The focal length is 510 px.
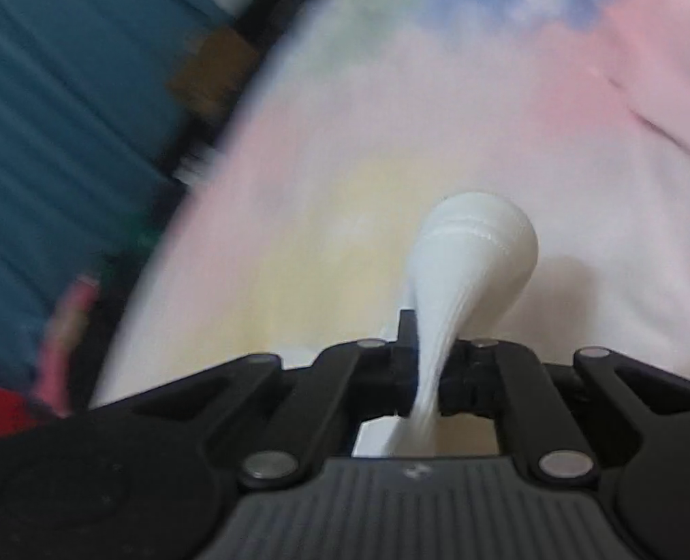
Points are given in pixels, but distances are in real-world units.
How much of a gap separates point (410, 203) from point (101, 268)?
4.750 ft

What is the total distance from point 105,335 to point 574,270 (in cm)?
110.6

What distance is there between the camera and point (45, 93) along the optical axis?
55.67 inches

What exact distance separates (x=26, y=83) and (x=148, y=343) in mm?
1374

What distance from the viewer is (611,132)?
22.5 cm

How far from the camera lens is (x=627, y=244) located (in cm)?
19.5

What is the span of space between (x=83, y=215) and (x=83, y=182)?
0.11 metres

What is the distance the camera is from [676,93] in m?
0.20

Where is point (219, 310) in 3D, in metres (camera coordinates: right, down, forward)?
(-0.119, 0.031, 0.469)

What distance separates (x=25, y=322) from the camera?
1.41m

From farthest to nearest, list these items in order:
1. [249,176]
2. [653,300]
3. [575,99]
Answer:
1. [249,176]
2. [575,99]
3. [653,300]

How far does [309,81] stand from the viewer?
0.58m

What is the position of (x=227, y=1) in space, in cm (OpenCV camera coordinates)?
(-48.0, -102.6, 167.3)

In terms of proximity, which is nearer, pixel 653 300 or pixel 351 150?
pixel 653 300

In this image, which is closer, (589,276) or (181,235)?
(589,276)

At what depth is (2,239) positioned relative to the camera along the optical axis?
1379 millimetres

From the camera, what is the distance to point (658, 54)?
21.4 cm

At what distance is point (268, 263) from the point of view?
443 mm

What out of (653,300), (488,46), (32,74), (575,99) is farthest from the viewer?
(32,74)

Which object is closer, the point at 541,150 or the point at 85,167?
the point at 541,150

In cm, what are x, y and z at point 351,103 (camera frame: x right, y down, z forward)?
(0.4, -17.3, 47.5)

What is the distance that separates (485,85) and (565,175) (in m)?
0.12

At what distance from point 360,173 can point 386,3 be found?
0.962 feet
